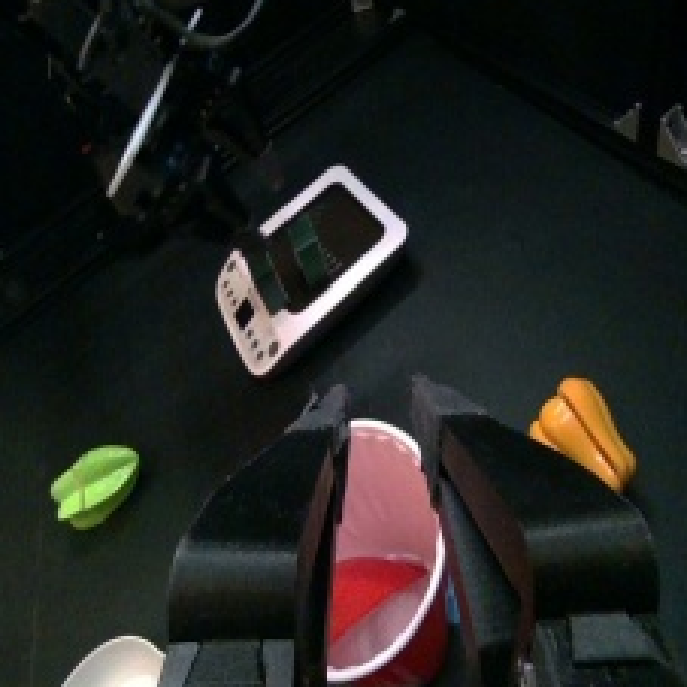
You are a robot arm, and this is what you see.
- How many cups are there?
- Just one
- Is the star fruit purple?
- No, the star fruit is green.
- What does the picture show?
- A black gripper is over a cup on a dark surface, with a white-framed device with buttons, a green star fruit and an orange pepper around it.
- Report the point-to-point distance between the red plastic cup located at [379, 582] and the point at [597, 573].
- 300 mm
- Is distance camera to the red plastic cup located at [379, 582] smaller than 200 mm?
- no
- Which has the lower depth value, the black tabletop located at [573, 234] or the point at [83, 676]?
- the point at [83, 676]
